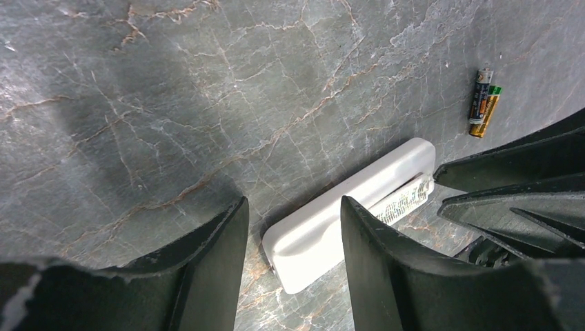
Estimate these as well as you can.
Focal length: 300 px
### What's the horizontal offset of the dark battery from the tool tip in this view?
Measured left/right from the fingertips, the dark battery sits 5.6 inches to the right.

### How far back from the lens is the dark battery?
The z-distance from the camera to the dark battery is 8.7 inches.

